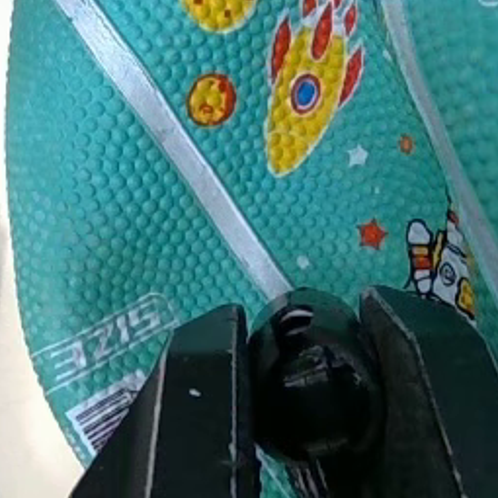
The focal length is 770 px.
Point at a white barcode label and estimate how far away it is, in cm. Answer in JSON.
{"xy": [86, 422], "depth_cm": 12.2}
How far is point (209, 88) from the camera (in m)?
0.121
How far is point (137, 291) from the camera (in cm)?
12.3
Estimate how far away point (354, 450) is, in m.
0.090
